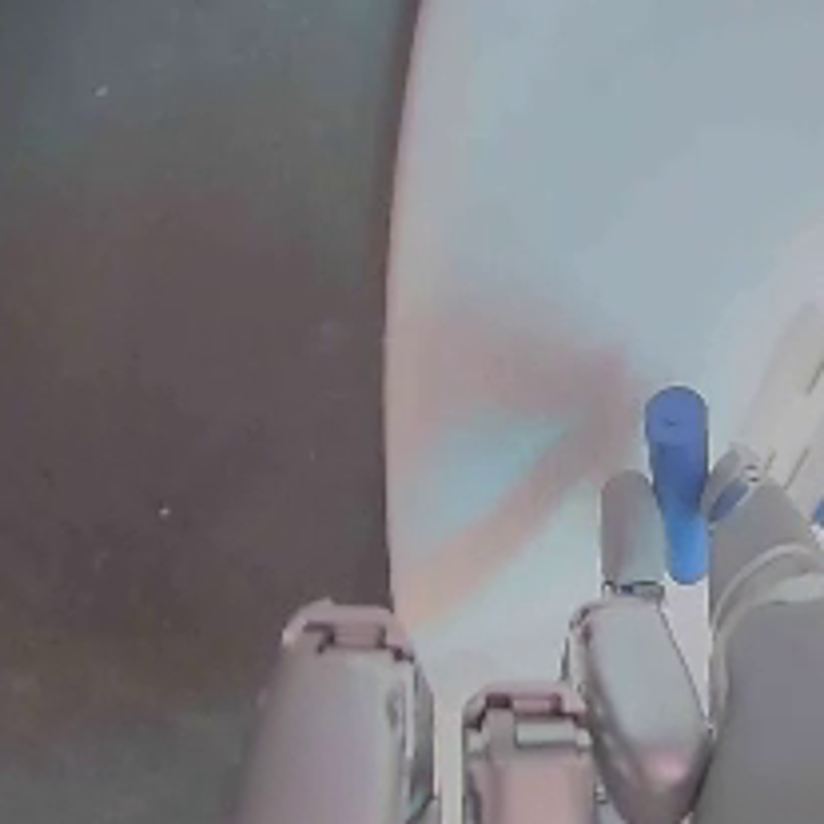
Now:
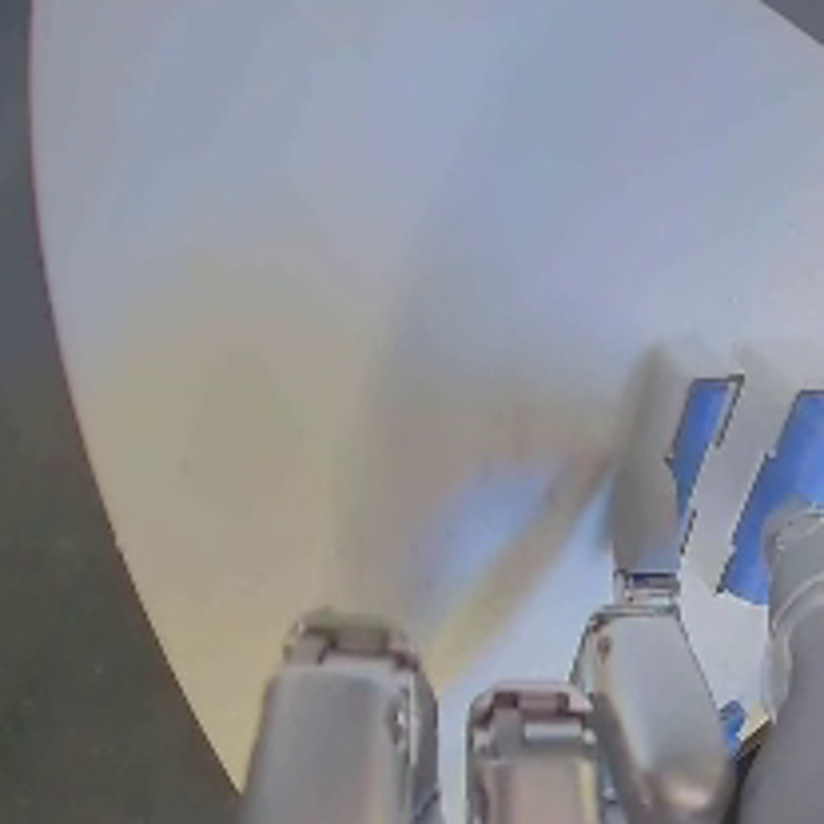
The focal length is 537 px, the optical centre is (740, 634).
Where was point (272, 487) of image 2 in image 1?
[526, 339]
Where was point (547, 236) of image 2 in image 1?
[763, 205]
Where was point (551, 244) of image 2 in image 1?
[764, 212]
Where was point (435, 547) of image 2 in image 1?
[622, 426]
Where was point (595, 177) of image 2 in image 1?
[803, 170]
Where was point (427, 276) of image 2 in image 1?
[681, 211]
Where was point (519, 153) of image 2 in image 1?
[761, 140]
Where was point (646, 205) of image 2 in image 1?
out of view
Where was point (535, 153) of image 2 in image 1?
[771, 143]
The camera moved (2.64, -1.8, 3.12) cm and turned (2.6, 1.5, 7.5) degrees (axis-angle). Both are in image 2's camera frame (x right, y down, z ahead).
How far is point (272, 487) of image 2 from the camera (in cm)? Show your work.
Match in image 1: (526, 339)
Lens distortion: too large to triangulate
Depth ≈ 6.9 cm
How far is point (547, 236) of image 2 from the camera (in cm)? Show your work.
Match in image 1: (763, 205)
Lens distortion: too large to triangulate
Depth ≈ 8.1 cm
